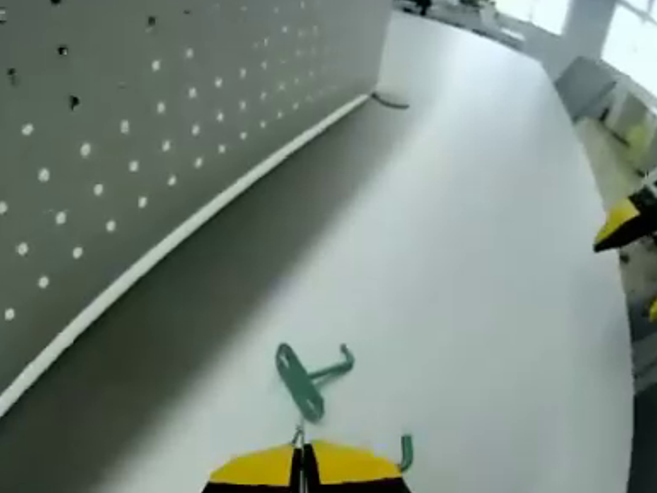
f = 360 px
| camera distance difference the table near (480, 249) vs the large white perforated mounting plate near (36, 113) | 7.0 inches |
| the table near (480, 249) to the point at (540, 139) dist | 14.9 inches |
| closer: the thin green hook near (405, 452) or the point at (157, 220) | the thin green hook near (405, 452) |
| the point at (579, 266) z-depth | 11.7 inches |
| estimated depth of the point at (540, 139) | 20.5 inches |
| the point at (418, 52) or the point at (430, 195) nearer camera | the point at (430, 195) |
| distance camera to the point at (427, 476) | 6.1 inches |
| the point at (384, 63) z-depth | 25.7 inches |
